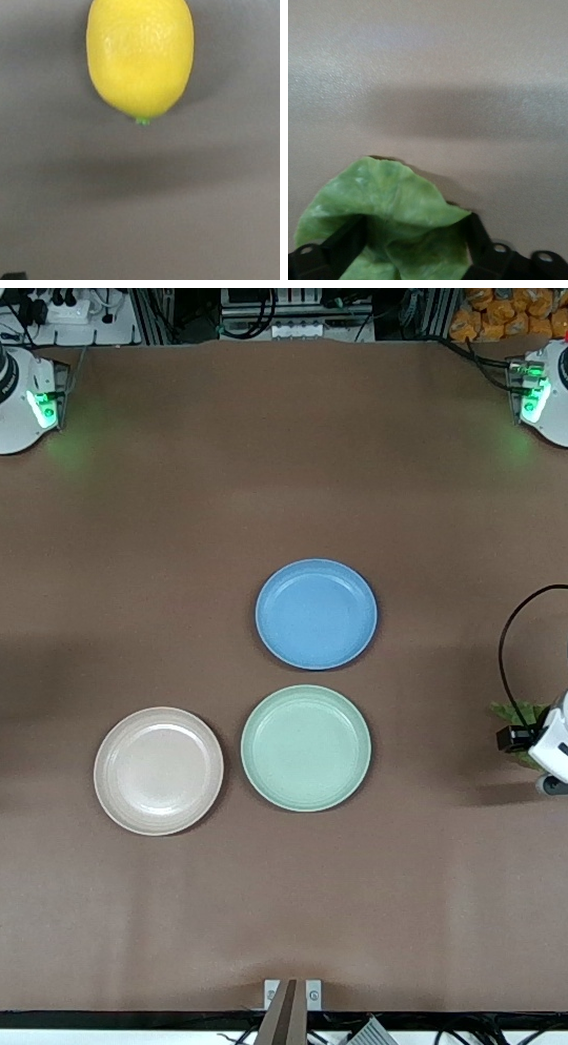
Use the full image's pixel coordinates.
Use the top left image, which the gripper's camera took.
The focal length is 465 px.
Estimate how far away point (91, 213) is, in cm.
34.3
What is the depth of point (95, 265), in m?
0.353
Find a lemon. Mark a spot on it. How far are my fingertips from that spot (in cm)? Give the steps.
Where the fingertips would meet: pixel (166, 277), depth ≈ 16.4 cm
Lemon: pixel (140, 43), depth ≈ 25.2 cm
Ahead = object depth - fingertip depth = 25.2 - 16.4 = 8.8 cm
Right of the fingertips ≈ -2.0 cm
Down from the fingertips ≈ -9.5 cm
Straight-line distance = √(ahead² + right² + down²) = √(8.8² + (-2.0)² + (-9.5)²) = 13.1 cm
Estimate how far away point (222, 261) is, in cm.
35.5
